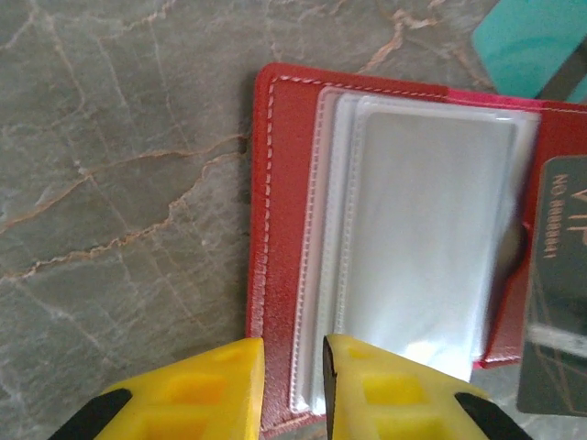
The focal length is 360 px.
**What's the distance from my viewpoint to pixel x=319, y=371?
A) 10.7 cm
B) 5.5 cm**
A)

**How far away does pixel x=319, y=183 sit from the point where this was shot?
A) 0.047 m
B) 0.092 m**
B)

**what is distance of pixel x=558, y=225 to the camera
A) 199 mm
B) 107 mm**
B)

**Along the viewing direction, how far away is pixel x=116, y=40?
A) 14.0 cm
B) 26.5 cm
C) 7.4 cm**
C)

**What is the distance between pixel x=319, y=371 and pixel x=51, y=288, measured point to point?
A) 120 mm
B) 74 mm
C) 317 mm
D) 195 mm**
B)

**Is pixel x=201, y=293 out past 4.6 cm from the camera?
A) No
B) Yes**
B)

